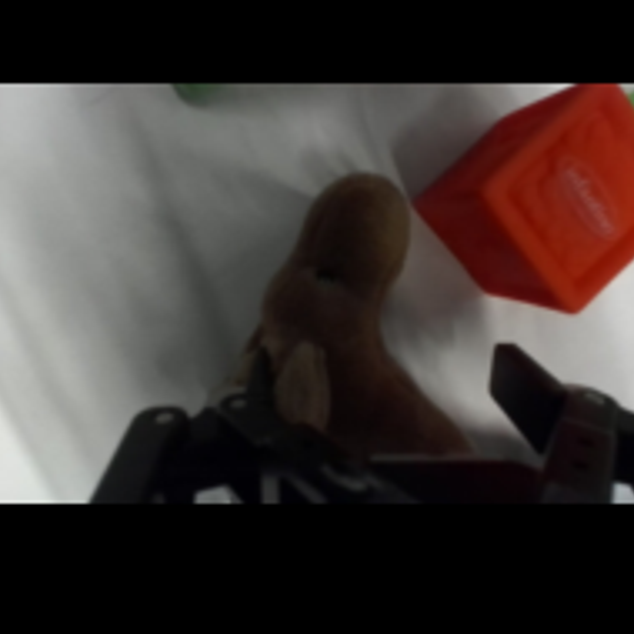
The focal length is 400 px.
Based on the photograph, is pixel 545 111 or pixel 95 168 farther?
pixel 95 168

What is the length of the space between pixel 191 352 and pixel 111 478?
87 mm

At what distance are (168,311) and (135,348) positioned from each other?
0.020m

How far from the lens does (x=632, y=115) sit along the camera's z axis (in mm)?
120

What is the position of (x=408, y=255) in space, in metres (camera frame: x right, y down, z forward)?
(0.039, -0.026, 0.170)

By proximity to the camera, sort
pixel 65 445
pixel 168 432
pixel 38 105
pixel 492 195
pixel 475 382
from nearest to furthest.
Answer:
pixel 168 432
pixel 492 195
pixel 38 105
pixel 65 445
pixel 475 382

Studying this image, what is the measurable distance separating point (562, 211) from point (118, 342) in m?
0.164

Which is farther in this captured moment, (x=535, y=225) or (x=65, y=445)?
(x=65, y=445)

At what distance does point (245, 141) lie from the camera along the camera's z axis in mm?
153

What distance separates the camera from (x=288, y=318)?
126mm

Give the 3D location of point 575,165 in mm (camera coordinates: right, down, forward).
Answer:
(78, -46, 120)

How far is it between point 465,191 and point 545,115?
35mm

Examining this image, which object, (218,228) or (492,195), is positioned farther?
(218,228)

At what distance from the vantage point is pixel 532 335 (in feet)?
0.607

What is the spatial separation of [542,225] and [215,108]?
0.400ft

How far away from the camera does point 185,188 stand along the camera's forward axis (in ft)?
0.503

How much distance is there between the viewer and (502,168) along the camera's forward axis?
0.116m

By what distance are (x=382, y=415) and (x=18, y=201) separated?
15.1 centimetres

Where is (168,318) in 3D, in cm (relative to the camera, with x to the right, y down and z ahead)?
(-5.9, 0.1, 16.1)

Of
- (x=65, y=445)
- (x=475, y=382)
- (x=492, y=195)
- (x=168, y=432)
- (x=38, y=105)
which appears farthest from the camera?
(x=475, y=382)

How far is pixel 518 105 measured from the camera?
0.165 m

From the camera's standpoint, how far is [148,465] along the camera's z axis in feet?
0.278

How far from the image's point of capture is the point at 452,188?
13.6cm
